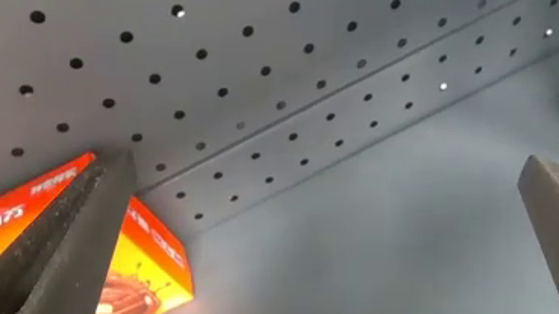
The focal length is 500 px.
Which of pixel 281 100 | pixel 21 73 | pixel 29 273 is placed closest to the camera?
pixel 29 273

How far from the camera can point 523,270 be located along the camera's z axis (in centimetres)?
24.3

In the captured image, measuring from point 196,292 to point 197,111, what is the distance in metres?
0.106

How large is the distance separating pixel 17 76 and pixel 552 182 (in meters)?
0.199

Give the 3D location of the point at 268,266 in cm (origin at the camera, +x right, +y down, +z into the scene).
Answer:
(-0.6, 6.3, 28.3)

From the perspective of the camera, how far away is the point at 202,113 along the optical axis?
10.06 inches

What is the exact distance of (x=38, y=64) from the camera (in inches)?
8.19

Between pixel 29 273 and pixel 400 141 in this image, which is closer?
pixel 29 273

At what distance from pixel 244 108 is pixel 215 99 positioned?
0.058 feet

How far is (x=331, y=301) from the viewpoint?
260 mm

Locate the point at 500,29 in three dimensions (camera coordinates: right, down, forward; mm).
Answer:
(129, -74, 293)

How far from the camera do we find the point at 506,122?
0.302 metres

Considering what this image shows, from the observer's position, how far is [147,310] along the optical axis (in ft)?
0.896

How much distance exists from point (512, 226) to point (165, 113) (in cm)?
18.9

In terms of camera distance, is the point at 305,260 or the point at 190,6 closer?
the point at 190,6

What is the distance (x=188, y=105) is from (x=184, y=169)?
4.1 centimetres

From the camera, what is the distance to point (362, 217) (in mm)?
287

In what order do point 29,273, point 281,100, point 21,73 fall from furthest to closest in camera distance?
point 281,100
point 21,73
point 29,273

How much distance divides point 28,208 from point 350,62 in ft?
0.573

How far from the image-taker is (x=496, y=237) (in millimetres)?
258

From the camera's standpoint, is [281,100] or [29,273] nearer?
[29,273]

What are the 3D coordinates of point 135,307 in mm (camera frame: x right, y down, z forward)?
(-79, 82, 267)

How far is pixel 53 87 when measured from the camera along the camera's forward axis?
21.7 cm
